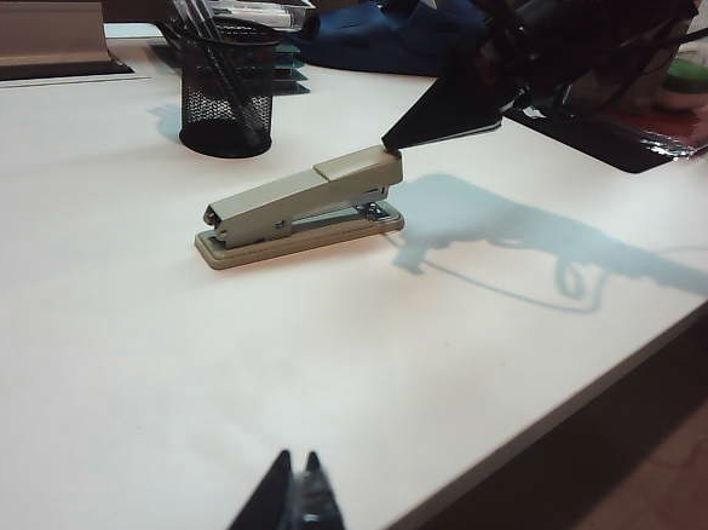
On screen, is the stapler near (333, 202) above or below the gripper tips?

Above.

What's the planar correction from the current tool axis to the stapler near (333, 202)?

0.006 metres left, 0.075 metres down.

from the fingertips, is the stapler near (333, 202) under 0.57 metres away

Yep.

